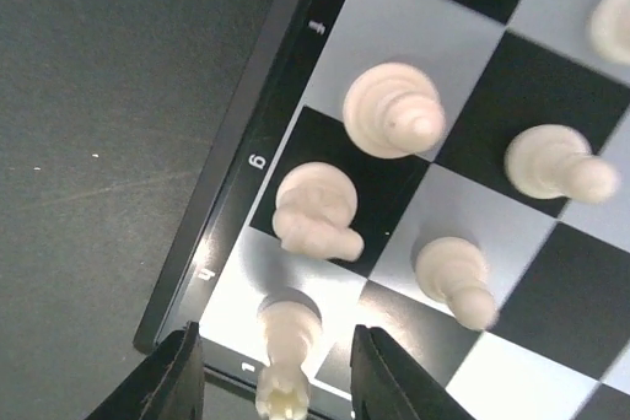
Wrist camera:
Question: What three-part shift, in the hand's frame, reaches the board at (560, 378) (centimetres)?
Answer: 7.0 right, 2.2 down, 1.5 forward

